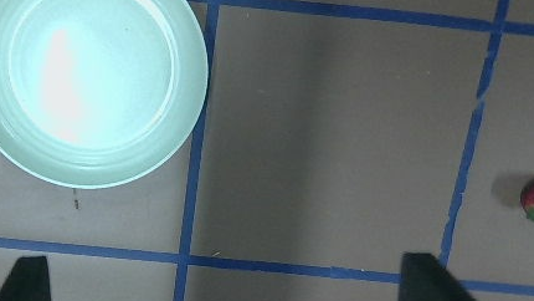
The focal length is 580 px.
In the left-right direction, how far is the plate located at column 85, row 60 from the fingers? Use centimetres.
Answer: 9.8 left
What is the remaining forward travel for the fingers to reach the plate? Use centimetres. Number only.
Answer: 32.9
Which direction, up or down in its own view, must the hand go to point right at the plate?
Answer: up
